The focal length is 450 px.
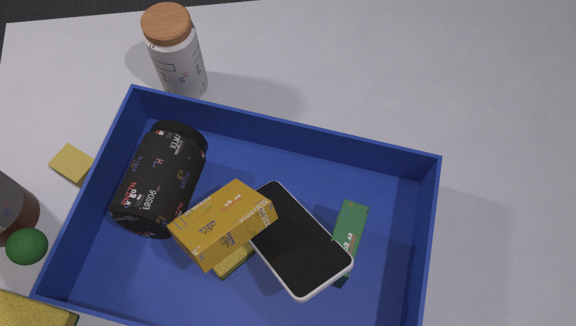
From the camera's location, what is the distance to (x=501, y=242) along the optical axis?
0.55 meters

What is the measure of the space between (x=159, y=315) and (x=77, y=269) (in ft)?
0.36

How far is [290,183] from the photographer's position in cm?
57.1

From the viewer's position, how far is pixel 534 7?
0.71 metres

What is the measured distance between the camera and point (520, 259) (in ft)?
1.77

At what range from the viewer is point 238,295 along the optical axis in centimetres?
51.2

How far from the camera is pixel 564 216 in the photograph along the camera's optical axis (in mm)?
564

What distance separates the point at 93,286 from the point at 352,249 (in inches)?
11.76

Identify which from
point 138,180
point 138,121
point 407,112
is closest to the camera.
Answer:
point 138,180

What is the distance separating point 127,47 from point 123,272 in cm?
33.1

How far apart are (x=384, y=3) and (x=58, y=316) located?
0.62 m

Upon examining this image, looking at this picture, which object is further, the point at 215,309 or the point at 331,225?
the point at 331,225

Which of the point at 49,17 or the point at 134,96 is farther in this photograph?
the point at 49,17

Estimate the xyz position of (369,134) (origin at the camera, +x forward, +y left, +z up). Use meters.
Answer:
(0.607, -0.111, 0.038)

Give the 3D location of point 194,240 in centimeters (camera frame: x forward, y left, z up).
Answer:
(43.3, 9.1, -7.5)

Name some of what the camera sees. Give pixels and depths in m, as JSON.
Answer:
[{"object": "box", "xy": [222, 223], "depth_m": 0.442}, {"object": "phone", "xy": [299, 247], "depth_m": 0.468}, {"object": "jar", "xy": [174, 49], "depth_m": 0.516}, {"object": "block", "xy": [72, 164], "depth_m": 0.546}]

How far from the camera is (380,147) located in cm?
52.1

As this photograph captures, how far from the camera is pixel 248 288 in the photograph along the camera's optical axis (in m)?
0.52
